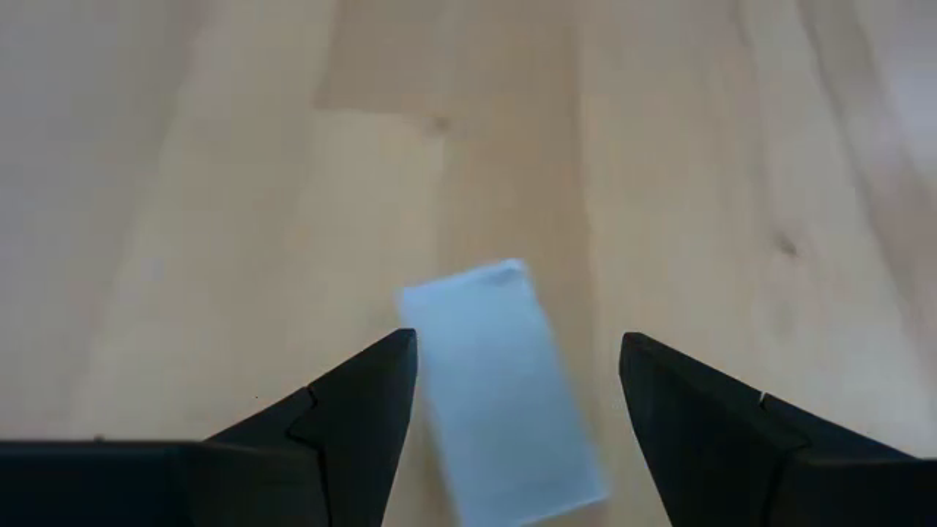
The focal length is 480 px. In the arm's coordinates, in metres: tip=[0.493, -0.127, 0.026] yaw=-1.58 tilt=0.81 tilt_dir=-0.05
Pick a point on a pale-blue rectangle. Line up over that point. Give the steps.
Pale-blue rectangle: at (504, 395)
Going straight down, the gripper lands at: (512, 361)
Gap right in the image ≈ -0.002 m
Gap up in the image ≈ -0.008 m
Image right, in the arm's axes = (cos(yaw), sin(yaw)) = (cos(-1.58), sin(-1.58)) = (-0.009, -1.000)
Image up, in the arm's axes = (-sin(yaw), cos(yaw)) = (1.000, -0.009)
Move = gap right · image right + gap up · image up = -0.002 · (-0.009, -1.000) + (-0.008) · (1.000, -0.009) = (-0.008, 0.002) m
New position = tip + move = (0.493, -0.127) + (-0.008, 0.002) = (0.485, -0.125) m
Length of the move = √((-0.008)² + 0.002²) = 0.008 m
Lined up already (within 0.02 m)? 0.008 < 0.02, so yes
